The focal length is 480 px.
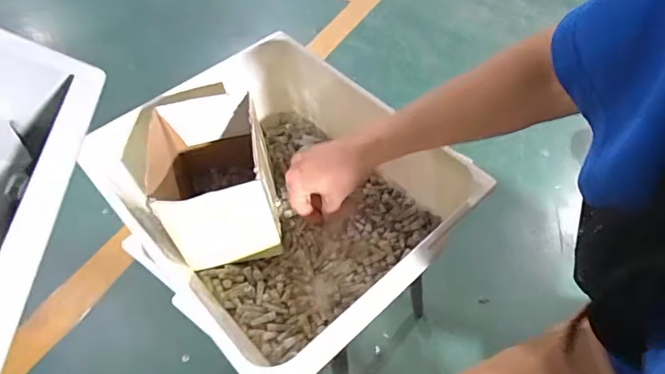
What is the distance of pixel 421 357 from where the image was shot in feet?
3.23

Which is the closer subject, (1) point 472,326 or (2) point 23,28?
(1) point 472,326

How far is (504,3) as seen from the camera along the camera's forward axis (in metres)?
1.81

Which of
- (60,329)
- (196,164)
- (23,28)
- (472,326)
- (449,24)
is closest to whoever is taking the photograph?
(196,164)

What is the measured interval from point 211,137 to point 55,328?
2.812ft

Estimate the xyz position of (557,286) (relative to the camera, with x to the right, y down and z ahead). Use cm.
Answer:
(53.2, 23.4, 108.0)

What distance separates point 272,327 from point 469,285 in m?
0.72

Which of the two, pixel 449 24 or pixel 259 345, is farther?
pixel 449 24

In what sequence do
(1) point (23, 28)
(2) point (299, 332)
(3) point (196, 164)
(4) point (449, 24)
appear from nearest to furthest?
(2) point (299, 332)
(3) point (196, 164)
(4) point (449, 24)
(1) point (23, 28)

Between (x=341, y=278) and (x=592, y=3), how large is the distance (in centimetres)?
36.7

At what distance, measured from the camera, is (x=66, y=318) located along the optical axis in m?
1.18

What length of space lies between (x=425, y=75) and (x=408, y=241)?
113.4 centimetres

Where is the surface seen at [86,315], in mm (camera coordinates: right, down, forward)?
(-563, 295, 1197)

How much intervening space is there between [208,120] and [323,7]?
5.240 feet

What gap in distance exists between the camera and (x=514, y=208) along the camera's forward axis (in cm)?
122.5

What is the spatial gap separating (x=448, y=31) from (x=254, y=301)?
150.2cm

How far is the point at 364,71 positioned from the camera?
1.55 m

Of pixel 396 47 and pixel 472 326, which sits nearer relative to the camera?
pixel 472 326

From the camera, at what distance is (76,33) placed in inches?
89.42

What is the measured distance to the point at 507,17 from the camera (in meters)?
1.75

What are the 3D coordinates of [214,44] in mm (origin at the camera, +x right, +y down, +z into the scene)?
(-457, -568, 1936)

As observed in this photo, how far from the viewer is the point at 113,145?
1.873 feet

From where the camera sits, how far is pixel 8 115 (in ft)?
1.30
